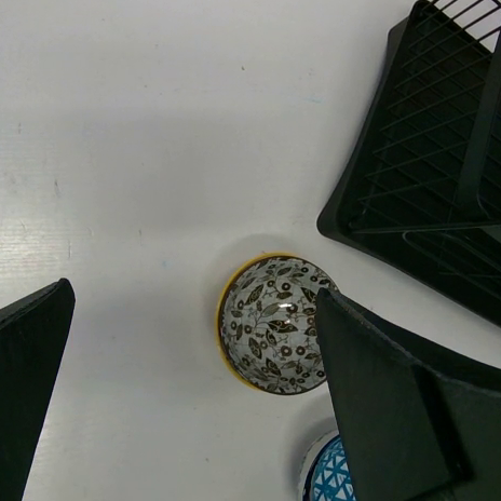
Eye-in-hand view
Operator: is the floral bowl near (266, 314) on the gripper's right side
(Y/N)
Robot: Y
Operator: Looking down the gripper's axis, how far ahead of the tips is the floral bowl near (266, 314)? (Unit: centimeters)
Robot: Approx. 12.7 cm
